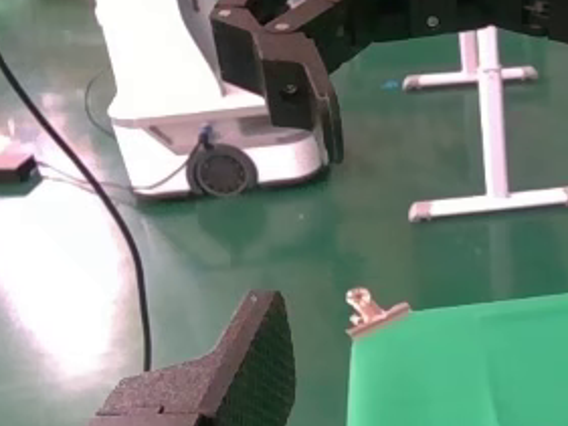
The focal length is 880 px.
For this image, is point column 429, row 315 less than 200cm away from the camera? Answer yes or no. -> Yes.
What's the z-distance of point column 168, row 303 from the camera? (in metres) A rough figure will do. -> Looks like 1.10m.
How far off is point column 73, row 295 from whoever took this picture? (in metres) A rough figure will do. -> Around 1.14m.
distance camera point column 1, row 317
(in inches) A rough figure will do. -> Its depth is about 44in.
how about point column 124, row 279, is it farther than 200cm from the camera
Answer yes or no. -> No.
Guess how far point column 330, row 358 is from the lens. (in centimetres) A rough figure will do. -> I'd estimate 95cm.
